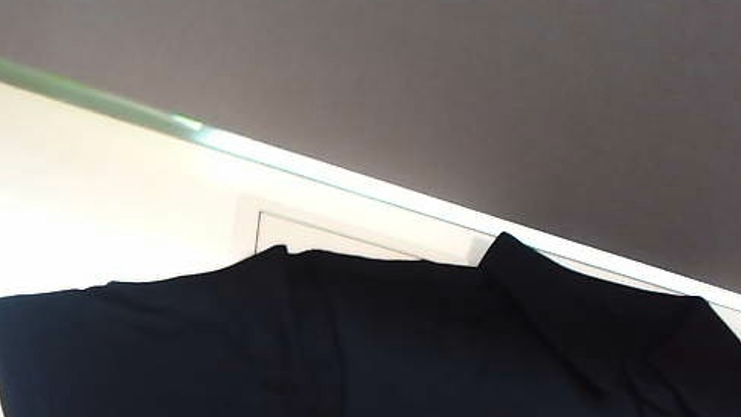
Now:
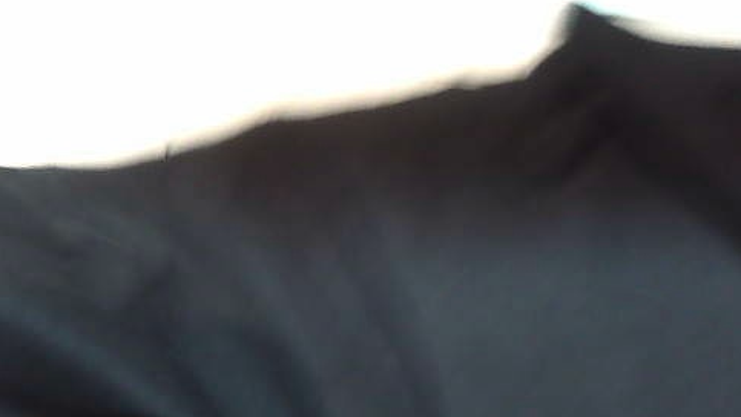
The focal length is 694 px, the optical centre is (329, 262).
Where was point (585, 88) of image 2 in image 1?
[495, 284]
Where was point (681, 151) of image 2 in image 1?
[549, 330]
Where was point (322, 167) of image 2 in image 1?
[325, 285]
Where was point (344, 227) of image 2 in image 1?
[328, 312]
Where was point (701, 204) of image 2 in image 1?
[555, 361]
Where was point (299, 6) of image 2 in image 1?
[336, 212]
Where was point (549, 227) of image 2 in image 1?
[448, 346]
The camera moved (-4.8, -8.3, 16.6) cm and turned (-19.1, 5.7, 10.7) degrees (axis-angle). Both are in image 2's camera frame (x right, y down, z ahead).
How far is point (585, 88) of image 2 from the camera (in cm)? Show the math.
Match in image 1: (495, 284)
Lens distortion: small
With the camera's turn undone = (495, 284) rotated by (19.1, -5.7, -10.7) degrees = (409, 22)
Shift in x = 409 - 585 = -176 px
Pixels from centre = 409 - 329 = 80 px
Depth = (focal length * move right - pixels from centre * move ahead) / shift = (694 * (-4.8) - 80 * 16.6) / (-176) = (-3331.2 - 1328) / (-176) = -4659.2 / (-176) = 26.5 cm
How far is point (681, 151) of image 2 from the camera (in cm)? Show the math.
Match in image 1: (549, 330)
Lens distortion: small
With the camera's turn undone = (549, 330) rotated by (19.1, -5.7, -10.7) degrees = (468, 61)
Shift in x = 468 - 681 = -213 px
Pixels from centre = 468 - 329 = 139 px
Depth = (focal length * move right - pixels from centre * move ahead) / shift = (694 * (-4.8) - 139 * 16.6) / (-213) = (-3331.2 - 2307.4) / (-213) = -5638.6 / (-213) = 26.5 cm
